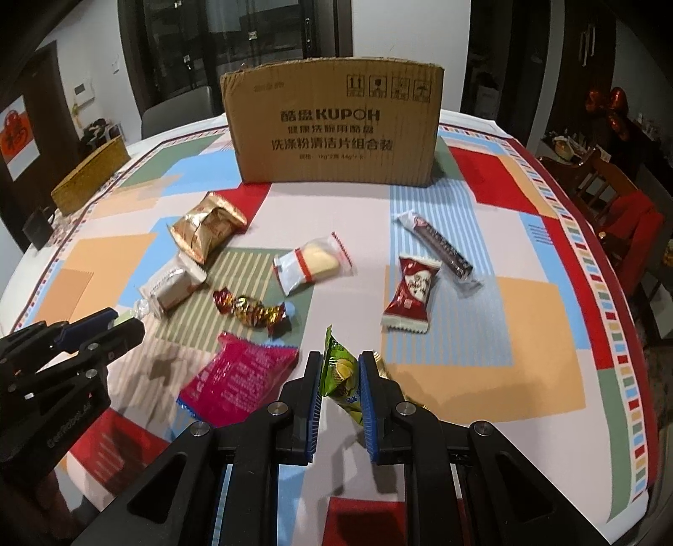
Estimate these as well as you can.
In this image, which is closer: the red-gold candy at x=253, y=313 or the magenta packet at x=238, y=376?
the magenta packet
